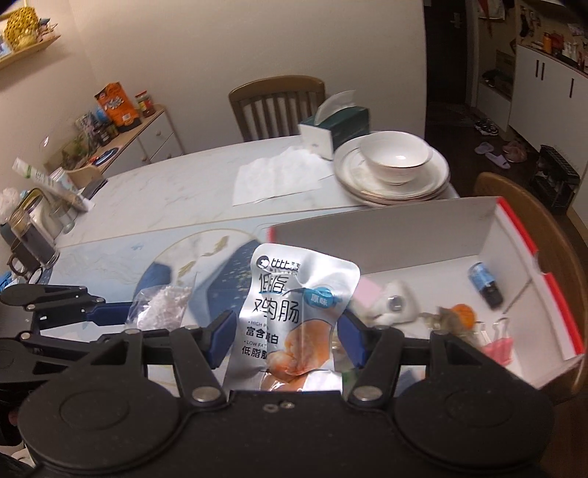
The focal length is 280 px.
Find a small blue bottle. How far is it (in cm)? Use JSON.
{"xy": [484, 281], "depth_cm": 28.8}
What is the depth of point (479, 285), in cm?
29.5
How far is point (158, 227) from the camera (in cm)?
52.1
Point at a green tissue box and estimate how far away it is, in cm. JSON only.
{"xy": [336, 124], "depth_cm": 50.3}
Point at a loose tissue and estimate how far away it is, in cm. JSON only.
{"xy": [279, 176], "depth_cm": 54.3}
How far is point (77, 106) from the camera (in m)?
0.92
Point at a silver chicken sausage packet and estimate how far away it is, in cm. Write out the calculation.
Pixel: (291, 312)
Edge pixels: (280, 379), (309, 249)
Size in the image = sqrt((309 - 280)^2 + (379 - 249)^2) = 133 px
Actual size: about 7.1 cm
Depth = focal length * actual size / size in the image = 280 * 7.1 / 133 = 14.9 cm
